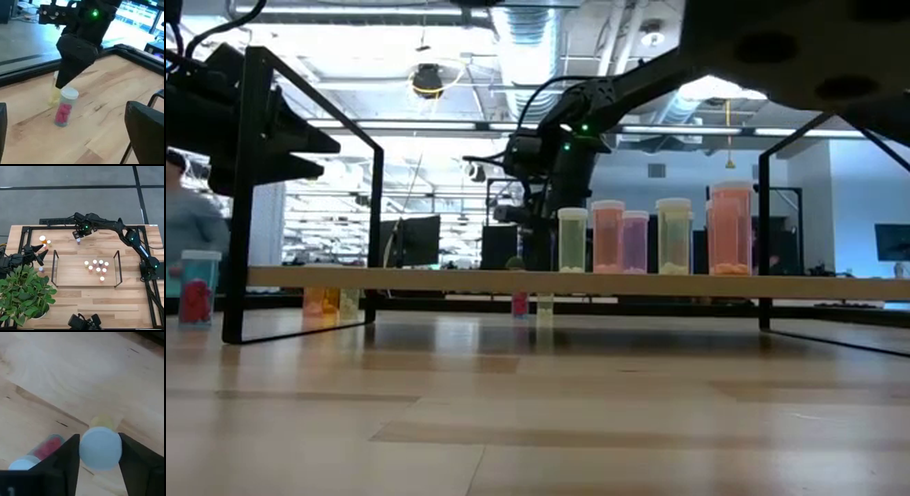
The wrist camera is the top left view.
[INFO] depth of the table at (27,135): 0.352m
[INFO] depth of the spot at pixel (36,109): 0.417m
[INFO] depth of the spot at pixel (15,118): 0.378m
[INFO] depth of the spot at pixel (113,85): 0.603m
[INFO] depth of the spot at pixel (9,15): 3.231m
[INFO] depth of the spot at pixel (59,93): 0.452m
